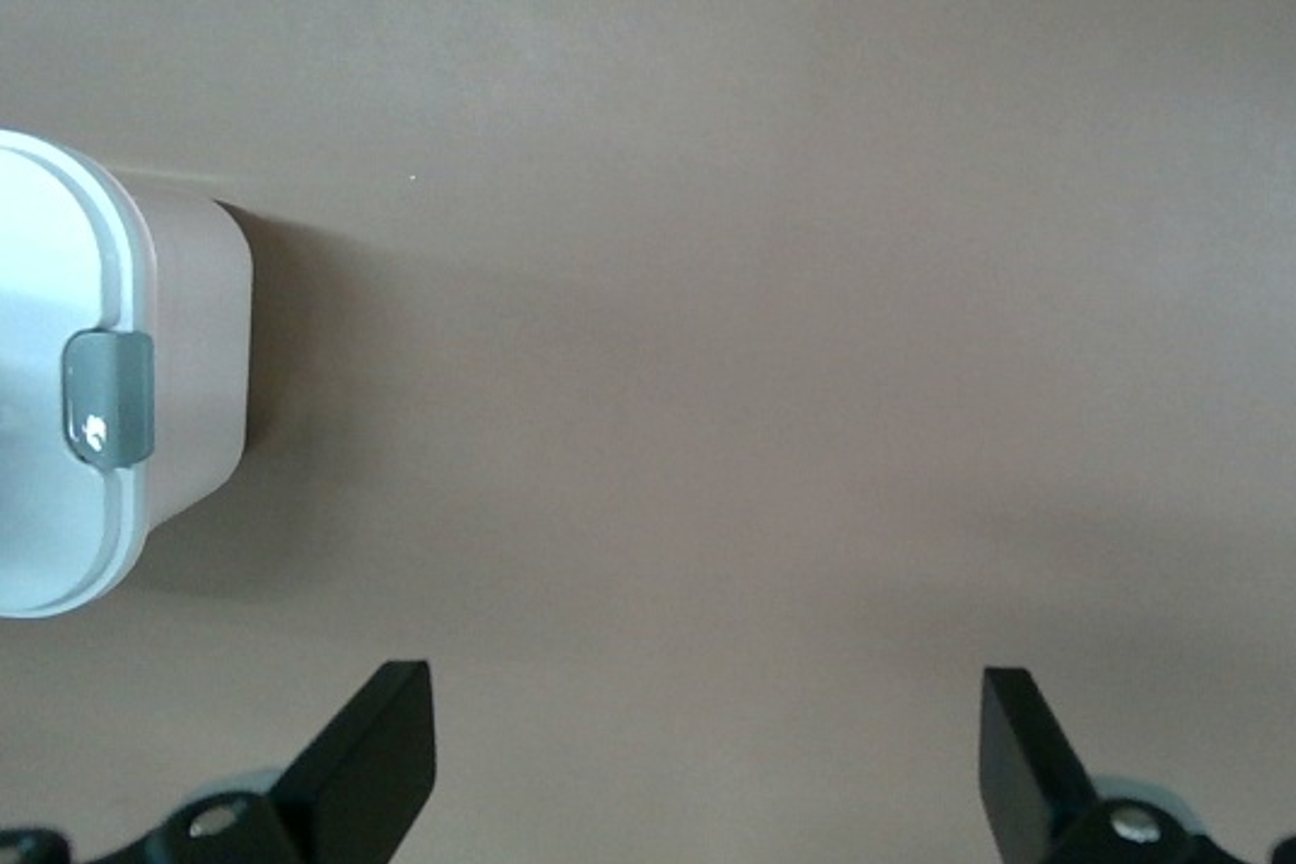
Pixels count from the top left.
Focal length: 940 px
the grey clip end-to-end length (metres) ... 0.07
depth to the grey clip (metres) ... 0.44
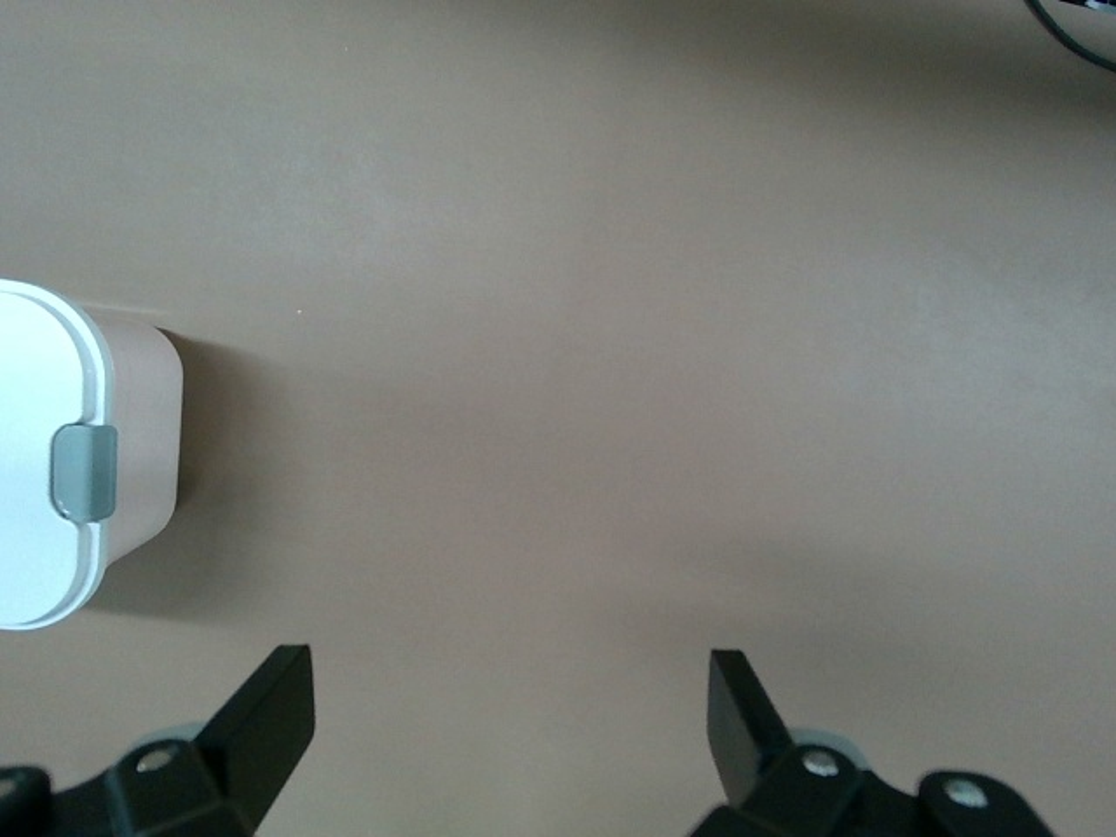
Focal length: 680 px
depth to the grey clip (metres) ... 0.45
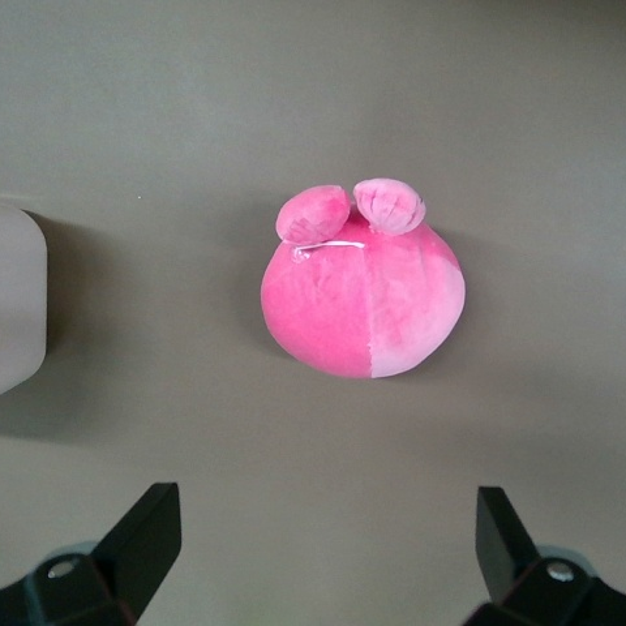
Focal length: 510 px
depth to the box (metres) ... 0.46
